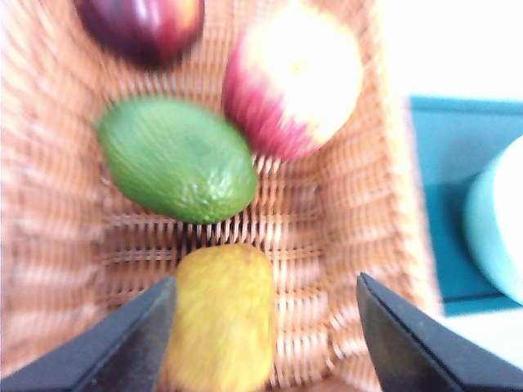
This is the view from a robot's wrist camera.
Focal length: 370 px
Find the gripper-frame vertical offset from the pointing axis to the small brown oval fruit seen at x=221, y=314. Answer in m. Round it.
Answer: 0.04 m down
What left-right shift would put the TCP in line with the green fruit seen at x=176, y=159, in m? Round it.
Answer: 0.04 m left
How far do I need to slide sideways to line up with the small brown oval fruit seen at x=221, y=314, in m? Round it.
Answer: 0.02 m left
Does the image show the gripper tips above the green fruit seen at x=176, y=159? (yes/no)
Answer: No
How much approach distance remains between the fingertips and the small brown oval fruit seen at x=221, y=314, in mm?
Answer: 30 mm
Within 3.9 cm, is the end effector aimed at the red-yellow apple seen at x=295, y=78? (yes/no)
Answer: No
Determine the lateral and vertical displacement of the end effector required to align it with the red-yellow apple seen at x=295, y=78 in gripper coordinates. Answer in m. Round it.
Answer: 0.01 m right, then 0.06 m up
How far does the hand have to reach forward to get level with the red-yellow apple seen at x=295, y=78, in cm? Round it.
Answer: 8 cm
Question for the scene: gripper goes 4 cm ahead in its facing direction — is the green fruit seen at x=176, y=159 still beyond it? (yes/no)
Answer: Yes
